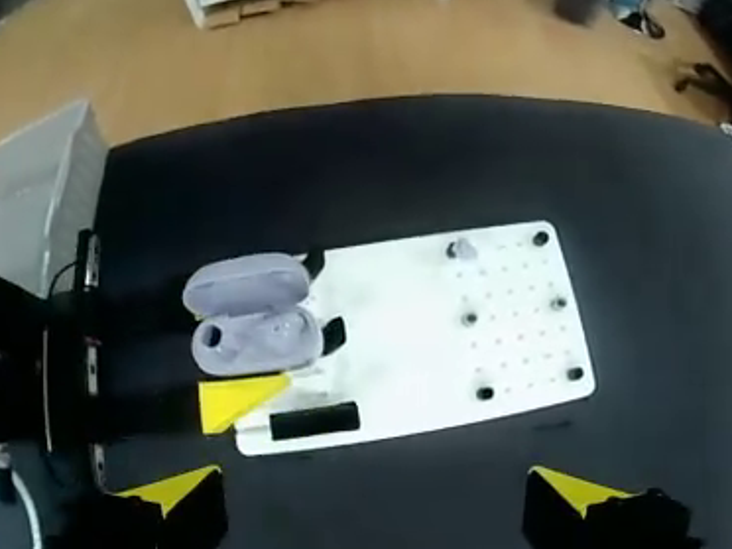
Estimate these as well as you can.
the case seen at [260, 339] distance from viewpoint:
0.153 m.
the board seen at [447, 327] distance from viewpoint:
0.326 m.
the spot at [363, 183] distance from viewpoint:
0.384 m.
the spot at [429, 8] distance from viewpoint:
1.577 m.
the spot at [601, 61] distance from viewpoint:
1.447 m.
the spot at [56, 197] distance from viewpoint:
0.314 m.
